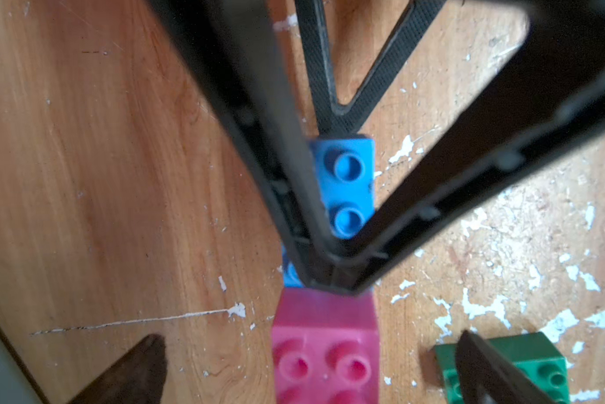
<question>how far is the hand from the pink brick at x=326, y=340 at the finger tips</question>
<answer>1.3 cm</answer>
